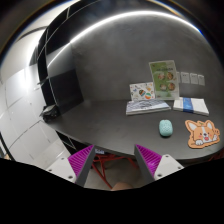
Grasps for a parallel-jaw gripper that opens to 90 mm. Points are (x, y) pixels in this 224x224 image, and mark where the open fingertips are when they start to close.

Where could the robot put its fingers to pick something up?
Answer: [[156, 129], [173, 129]]

